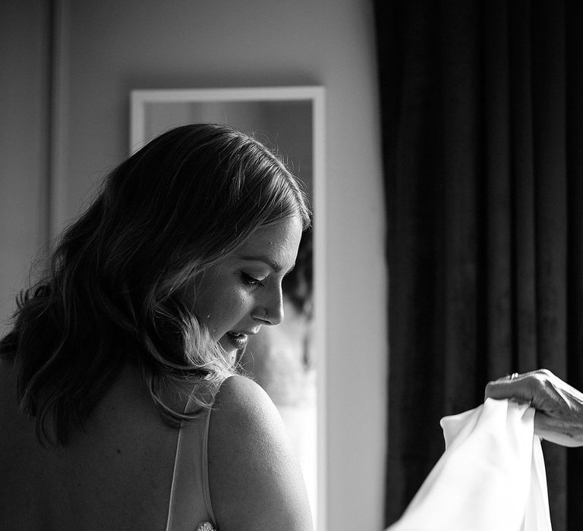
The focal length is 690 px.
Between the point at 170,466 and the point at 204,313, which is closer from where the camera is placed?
the point at 170,466

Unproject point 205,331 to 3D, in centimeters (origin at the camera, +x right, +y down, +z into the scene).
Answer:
(-12, 10, 99)

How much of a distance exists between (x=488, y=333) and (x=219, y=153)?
143 centimetres

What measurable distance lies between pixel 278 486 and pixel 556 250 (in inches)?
62.7

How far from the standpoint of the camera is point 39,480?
0.88m

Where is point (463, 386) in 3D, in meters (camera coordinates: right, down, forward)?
(0.54, 0.38, 2.16)

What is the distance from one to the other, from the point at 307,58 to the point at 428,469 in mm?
1464

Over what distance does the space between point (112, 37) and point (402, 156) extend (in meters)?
1.15

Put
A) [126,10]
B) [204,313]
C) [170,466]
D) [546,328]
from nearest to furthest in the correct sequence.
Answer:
[170,466]
[204,313]
[546,328]
[126,10]

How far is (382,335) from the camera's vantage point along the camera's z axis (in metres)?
2.36

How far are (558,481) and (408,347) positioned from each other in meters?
0.60

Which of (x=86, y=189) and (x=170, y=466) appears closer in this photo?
(x=170, y=466)

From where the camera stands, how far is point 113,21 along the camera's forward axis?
99.0 inches

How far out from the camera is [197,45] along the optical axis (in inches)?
97.0

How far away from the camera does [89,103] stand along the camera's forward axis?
252 centimetres

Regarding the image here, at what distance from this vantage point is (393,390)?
2283 millimetres

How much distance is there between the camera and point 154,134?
2438 mm

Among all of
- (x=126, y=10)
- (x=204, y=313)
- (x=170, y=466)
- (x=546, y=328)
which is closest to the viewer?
(x=170, y=466)

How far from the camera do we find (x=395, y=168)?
7.67 feet

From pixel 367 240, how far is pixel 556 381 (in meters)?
1.28

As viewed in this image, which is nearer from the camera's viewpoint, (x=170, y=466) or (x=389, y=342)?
(x=170, y=466)

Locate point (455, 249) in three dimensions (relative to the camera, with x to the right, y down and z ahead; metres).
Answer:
(0.52, -0.05, 2.18)

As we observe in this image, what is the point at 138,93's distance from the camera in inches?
94.9
